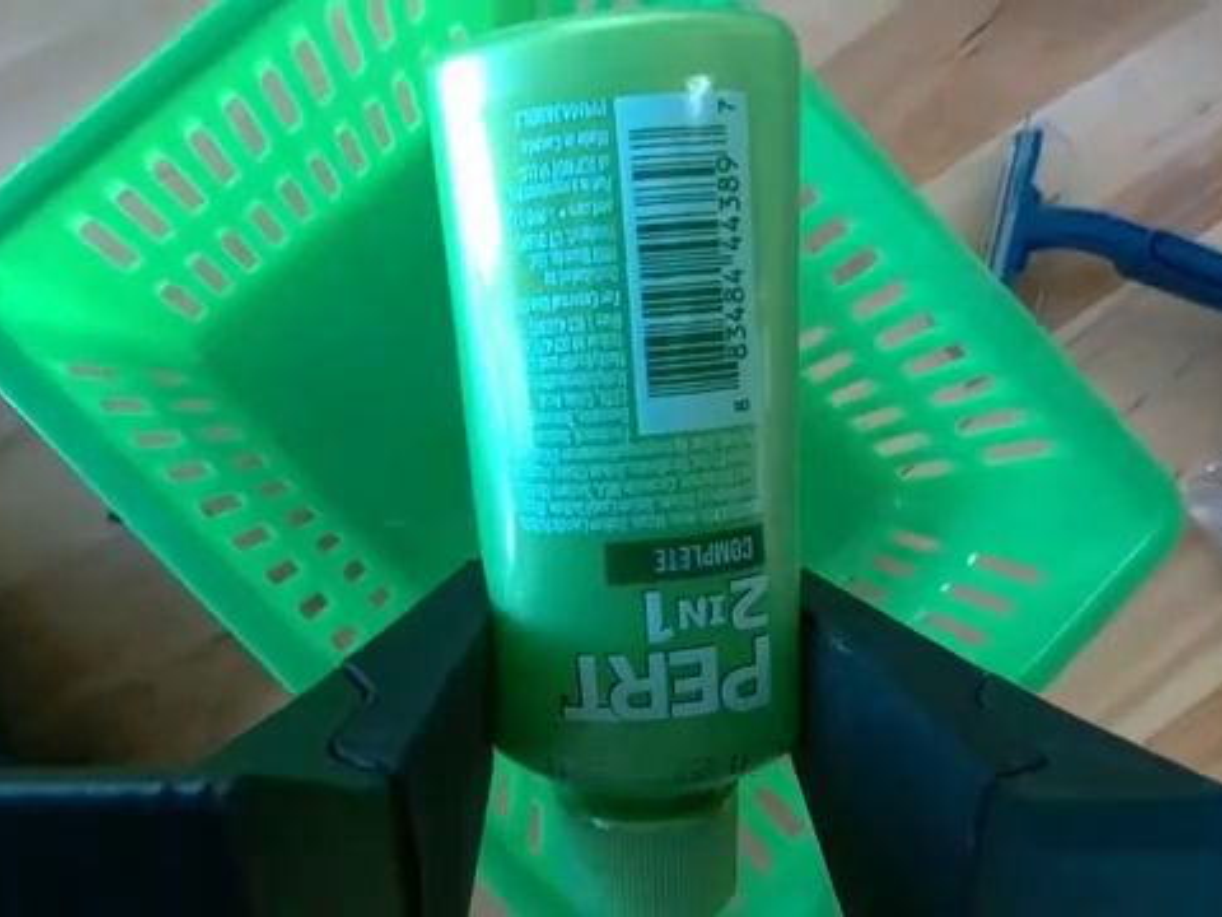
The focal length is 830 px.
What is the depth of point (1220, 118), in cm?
20.4
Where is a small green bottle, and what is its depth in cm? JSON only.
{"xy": [612, 113], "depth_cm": 7.1}
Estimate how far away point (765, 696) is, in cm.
8.1
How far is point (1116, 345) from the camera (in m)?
0.199
